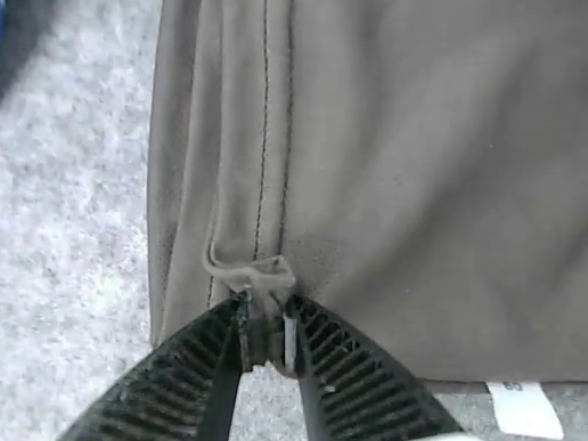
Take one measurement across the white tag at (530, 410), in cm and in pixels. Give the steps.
True size ≈ 2.0 cm
Edges: (493, 410), (554, 410)
Apparent size = 554 − 493 = 61 px
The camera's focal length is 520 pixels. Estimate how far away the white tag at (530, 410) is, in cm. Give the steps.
Depth = focal length × true size ÷ apparent size = 520 × 2.0 ÷ 61 = 17.0 cm
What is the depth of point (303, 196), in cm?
14.1
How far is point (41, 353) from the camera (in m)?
0.156
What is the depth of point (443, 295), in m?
0.147
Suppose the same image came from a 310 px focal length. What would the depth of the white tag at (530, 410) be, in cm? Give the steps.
Depth = focal length × true size ÷ apparent size = 310 × 2.0 ÷ 61 = 10.2 cm
